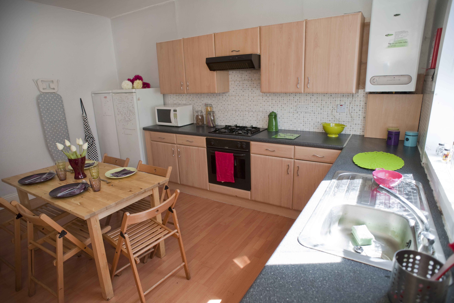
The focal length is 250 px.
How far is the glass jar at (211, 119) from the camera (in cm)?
352.0
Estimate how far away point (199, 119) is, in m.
3.644
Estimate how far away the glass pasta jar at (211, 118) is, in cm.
352.0
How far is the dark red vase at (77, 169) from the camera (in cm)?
224.5
